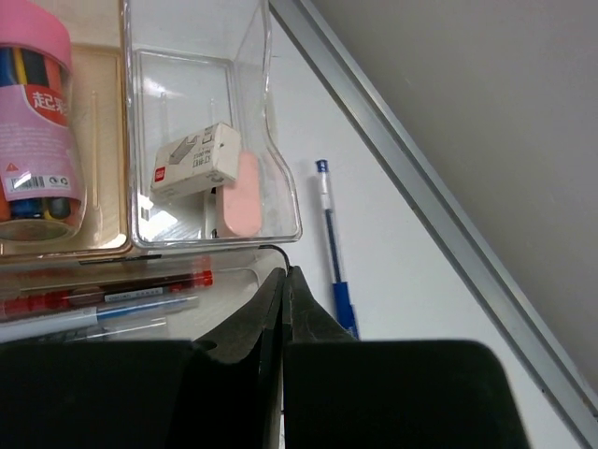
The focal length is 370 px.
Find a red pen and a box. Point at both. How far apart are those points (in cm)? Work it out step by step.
Red pen: at (21, 306), depth ≈ 18.4 cm
Box: at (198, 163), depth ≈ 19.6 cm
Difference across the image ≈ 11.4 cm
Depth difference = 19.6 - 18.4 = 1.2 cm
Distance = √(difference across the image² + depth difference²) = √(11.4² + 1.2²) = 11.5 cm
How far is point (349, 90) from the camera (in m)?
0.33
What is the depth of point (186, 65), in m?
0.26
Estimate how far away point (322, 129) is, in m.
0.29
